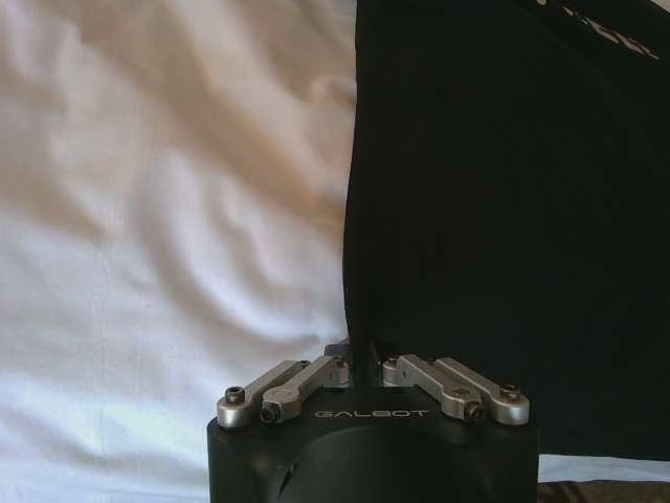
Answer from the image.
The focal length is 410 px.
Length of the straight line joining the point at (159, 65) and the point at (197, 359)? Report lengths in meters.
roughly 0.160 m
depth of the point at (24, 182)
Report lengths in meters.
roughly 0.193 m
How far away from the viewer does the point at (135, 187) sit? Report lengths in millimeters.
roughly 203 mm
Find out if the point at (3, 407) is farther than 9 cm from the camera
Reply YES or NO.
YES
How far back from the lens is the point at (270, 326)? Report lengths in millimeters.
roughly 211 mm
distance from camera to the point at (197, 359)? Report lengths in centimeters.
roughly 20.0 cm
